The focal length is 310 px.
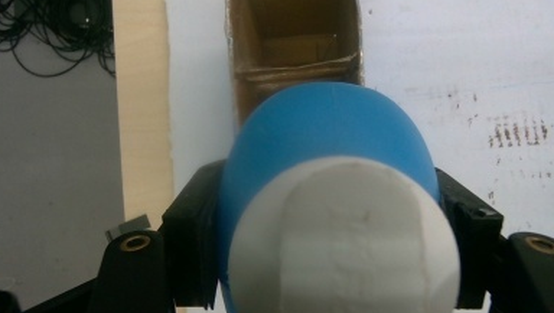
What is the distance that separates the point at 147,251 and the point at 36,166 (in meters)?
1.421

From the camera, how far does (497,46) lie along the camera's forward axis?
1.284 ft

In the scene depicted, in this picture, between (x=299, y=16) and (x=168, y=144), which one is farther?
(x=168, y=144)

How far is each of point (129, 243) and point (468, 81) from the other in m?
0.441

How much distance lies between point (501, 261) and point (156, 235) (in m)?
0.082

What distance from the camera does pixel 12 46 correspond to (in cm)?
121.1

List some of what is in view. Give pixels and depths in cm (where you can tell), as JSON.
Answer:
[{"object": "bottle", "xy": [326, 134]}, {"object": "box", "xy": [295, 38], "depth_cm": 41.2}, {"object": "white cap", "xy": [344, 251], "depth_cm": 5.8}]

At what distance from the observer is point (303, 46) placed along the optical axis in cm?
41.1

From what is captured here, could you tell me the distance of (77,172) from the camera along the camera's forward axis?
1.169 metres

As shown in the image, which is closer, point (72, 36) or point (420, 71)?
point (420, 71)

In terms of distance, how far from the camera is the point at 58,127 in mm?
1185

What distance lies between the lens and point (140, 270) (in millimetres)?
64

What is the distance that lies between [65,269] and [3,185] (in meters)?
0.399

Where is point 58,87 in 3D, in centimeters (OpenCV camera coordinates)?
(-81.8, -25.9, 119.2)

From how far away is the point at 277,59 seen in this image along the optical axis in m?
0.414

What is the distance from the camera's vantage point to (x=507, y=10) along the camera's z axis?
39.1 centimetres

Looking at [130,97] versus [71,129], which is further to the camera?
[71,129]

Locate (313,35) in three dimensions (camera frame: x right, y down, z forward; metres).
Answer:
(0.048, -0.158, 0.408)
